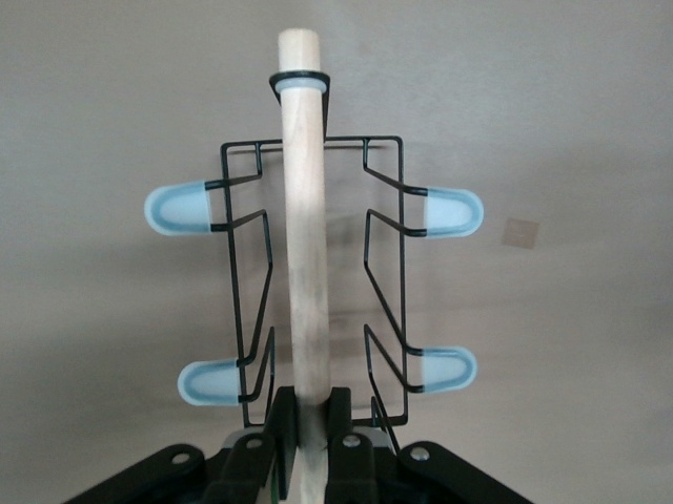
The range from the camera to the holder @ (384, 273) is 352mm.
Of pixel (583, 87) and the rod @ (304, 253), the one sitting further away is pixel (583, 87).
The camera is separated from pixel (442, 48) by 318mm.
